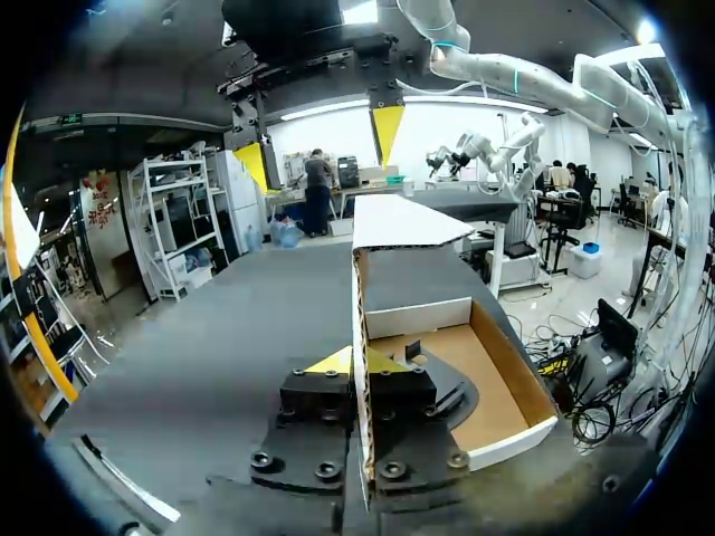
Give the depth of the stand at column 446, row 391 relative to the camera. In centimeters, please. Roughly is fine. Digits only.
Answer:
16
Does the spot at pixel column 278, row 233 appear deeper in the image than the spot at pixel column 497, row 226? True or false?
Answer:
True.
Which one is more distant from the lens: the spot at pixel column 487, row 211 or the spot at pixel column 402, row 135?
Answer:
spot at pixel column 402, row 135
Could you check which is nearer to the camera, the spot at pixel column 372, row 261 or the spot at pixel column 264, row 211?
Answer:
spot at pixel column 372, row 261
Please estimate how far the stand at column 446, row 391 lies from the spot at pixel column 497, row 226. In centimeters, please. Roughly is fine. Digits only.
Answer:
145
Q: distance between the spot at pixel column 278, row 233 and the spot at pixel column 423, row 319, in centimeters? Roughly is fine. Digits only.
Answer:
393
